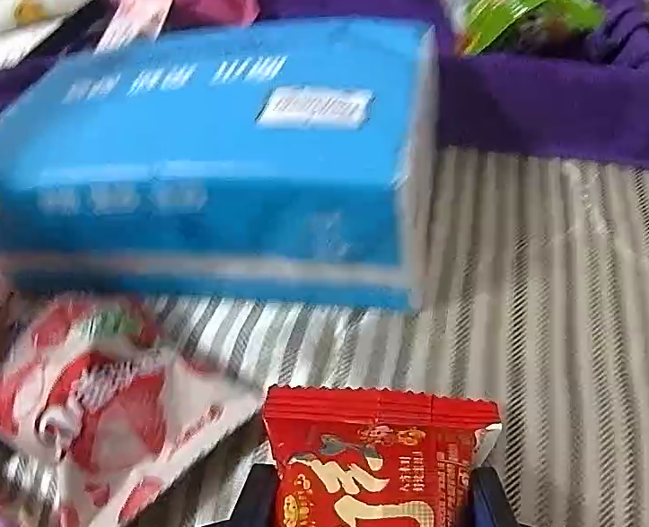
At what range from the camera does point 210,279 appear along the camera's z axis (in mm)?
162

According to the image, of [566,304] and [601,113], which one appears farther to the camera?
[601,113]

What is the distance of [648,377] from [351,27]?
0.139 m

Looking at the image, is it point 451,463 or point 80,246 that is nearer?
point 451,463

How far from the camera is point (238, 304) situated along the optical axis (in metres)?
0.171

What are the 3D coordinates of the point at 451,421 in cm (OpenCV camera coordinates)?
(2.6, 3.3, 11.0)

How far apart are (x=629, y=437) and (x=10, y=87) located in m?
0.331

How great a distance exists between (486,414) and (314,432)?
0.124ft

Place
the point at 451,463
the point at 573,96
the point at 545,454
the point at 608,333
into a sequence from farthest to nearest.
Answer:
the point at 573,96, the point at 608,333, the point at 545,454, the point at 451,463

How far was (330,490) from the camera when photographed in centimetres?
9.7

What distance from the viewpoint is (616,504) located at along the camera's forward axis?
0.112m

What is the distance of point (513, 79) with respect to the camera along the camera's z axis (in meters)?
0.182

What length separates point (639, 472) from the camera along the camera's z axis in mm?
116

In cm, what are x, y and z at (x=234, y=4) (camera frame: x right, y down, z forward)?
(-5.5, -15.6, 30.3)

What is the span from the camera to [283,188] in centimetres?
12.7

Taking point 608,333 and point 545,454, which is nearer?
point 545,454

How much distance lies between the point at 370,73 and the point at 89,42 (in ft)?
0.891

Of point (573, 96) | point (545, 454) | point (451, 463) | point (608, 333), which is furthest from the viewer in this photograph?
point (573, 96)

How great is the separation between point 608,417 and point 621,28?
0.169 metres

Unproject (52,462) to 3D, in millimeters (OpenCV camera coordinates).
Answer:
(-70, 48, 122)

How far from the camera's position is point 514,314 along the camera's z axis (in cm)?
15.5

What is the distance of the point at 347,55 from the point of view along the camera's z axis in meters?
0.152

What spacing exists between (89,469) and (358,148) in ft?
0.331
